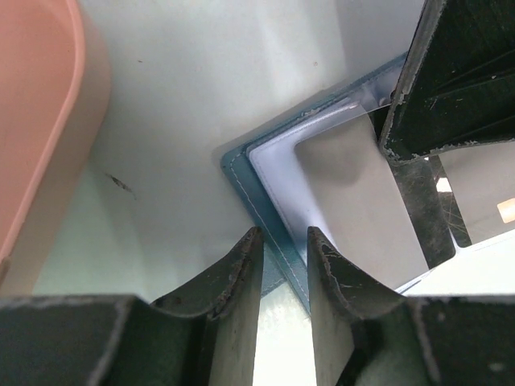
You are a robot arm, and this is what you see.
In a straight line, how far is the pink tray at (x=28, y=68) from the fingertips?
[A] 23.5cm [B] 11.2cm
B

